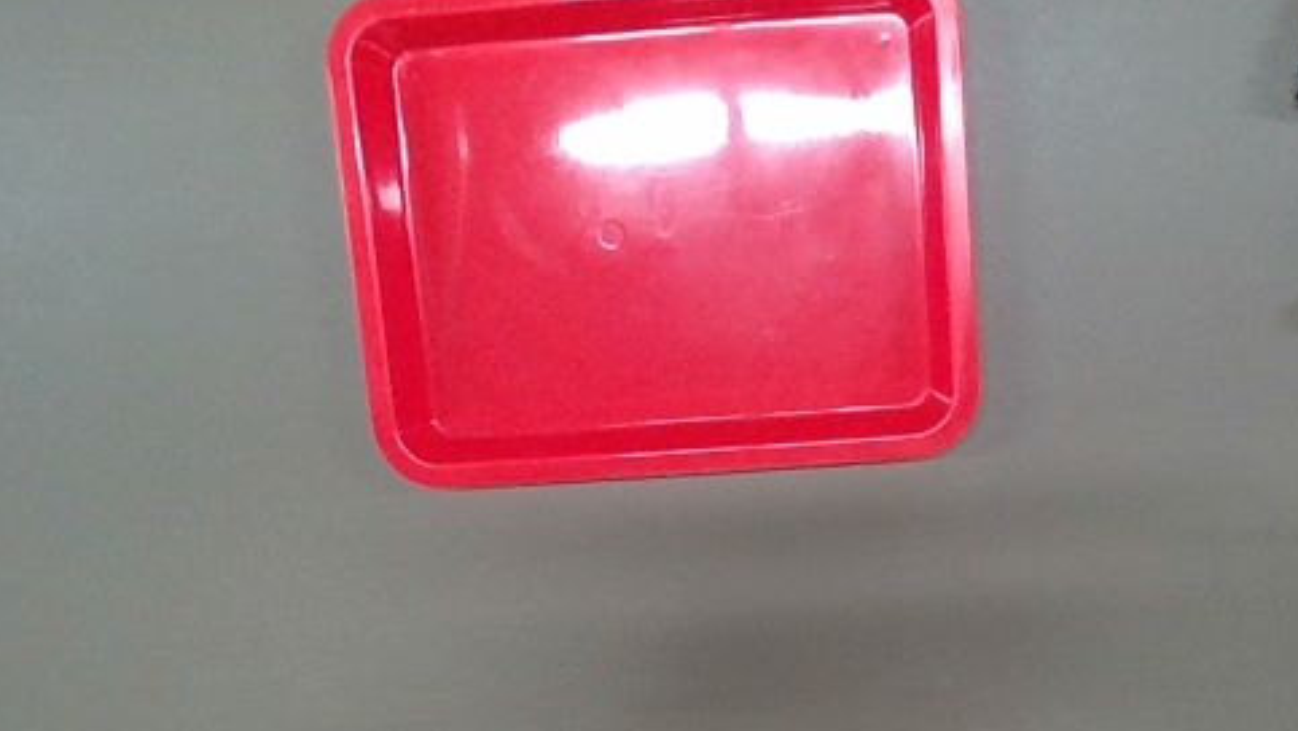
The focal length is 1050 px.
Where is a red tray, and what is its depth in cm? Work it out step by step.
Position in the image: (662, 202)
Edge pixels: (349, 244), (966, 200)
Size in pixels = sqrt((966 - 349)**2 + (244 - 200)**2) = 619 px
Actual size ~ 33.0 cm
Distance = focal length * actual size / size in pixels = 1050 * 33.0 / 619 = 56.0 cm
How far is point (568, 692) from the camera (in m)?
0.634
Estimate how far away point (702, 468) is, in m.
0.580
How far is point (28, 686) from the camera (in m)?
0.643
